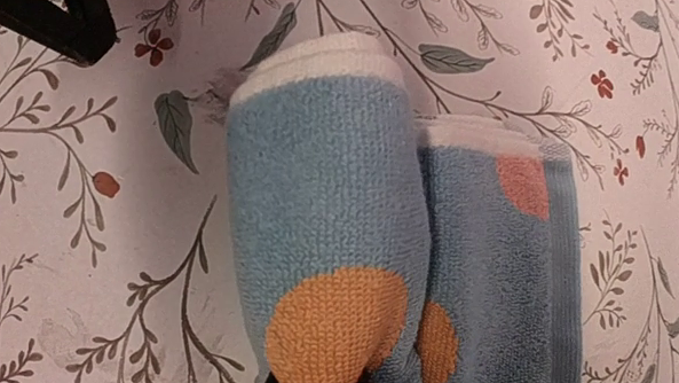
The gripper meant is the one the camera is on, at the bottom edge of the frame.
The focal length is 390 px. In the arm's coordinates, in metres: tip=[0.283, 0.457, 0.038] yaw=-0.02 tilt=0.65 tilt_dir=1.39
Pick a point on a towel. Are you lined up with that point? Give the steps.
Towel: pixel (331, 231)
Spot straight below the gripper: (309, 354)
Error right in the image ≈ 0.000 m
Error up in the image ≈ 0.038 m
Image right, in the arm's axes = (cos(yaw), sin(yaw)) = (cos(-0.02), sin(-0.02)) = (1.000, -0.020)
Image up, in the arm's axes = (-sin(yaw), cos(yaw)) = (0.020, 1.000)
Move = error right · image right + error up · image up = 0.000 · (1.000, -0.020) + 0.038 · (0.020, 1.000) = (0.001, 0.038) m
Target = tip + move = (0.283, 0.457) + (0.001, 0.038) = (0.284, 0.495) m
Distance to move = √(0.001² + 0.038²) = 0.038 m
Lined up (within 0.02 m)? 0.038 ≥ 0.02, so no
